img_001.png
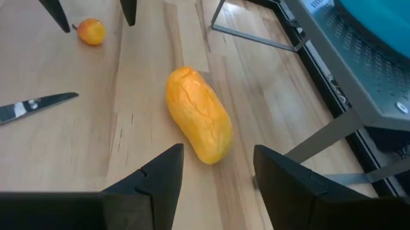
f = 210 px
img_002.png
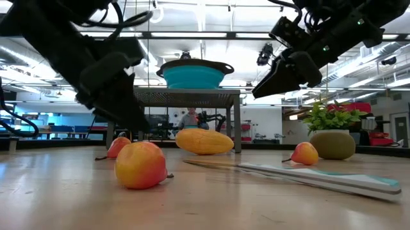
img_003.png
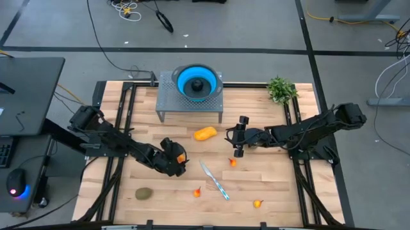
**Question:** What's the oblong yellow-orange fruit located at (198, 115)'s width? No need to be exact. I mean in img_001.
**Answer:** 5 cm

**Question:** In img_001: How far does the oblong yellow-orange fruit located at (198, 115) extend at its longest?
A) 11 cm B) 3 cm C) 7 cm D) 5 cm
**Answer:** A

